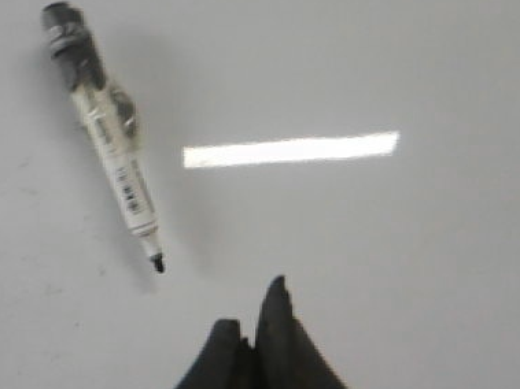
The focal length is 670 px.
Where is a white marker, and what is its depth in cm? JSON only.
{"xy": [109, 117], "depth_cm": 32.3}
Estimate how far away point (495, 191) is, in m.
0.38
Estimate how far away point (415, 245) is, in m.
0.37
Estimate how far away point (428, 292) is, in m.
0.38
